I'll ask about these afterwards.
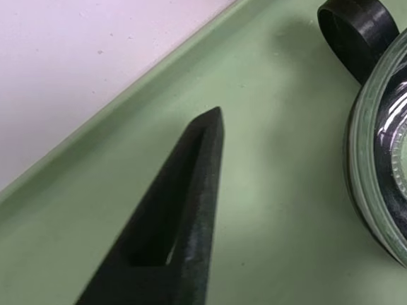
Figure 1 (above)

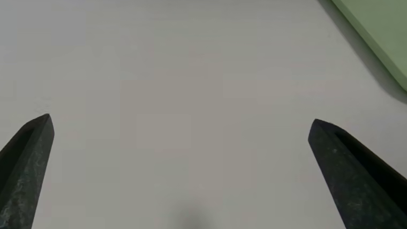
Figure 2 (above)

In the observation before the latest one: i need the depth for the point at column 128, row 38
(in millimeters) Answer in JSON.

{"estimate_mm": 172}

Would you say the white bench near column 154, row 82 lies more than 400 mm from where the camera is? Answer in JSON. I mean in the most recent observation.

{"estimate": false}

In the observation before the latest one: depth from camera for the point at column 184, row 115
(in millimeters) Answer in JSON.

{"estimate_mm": 162}

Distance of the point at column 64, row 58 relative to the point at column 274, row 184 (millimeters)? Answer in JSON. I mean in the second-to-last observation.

{"estimate_mm": 89}

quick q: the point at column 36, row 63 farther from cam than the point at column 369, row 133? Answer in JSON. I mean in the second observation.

{"estimate": true}

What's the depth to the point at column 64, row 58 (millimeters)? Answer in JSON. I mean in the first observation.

{"estimate_mm": 176}

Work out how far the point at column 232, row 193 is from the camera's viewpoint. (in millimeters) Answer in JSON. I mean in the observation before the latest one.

{"estimate_mm": 156}

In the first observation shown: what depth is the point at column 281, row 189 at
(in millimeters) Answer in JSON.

{"estimate_mm": 153}

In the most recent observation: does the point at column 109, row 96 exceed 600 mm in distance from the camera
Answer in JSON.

{"estimate": false}

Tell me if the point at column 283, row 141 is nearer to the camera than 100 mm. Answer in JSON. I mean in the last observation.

{"estimate": false}

